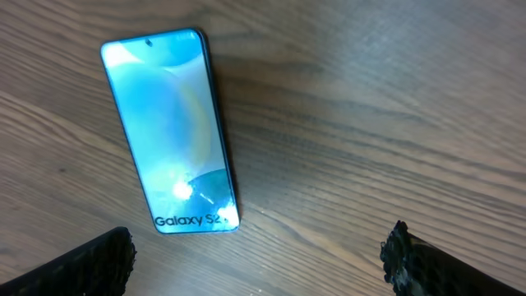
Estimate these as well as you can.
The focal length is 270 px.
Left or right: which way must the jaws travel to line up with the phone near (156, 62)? Looks like left.
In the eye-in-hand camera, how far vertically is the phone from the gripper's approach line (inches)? That's 1.8in up, gripper frame.
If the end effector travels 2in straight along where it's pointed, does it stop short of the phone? Yes
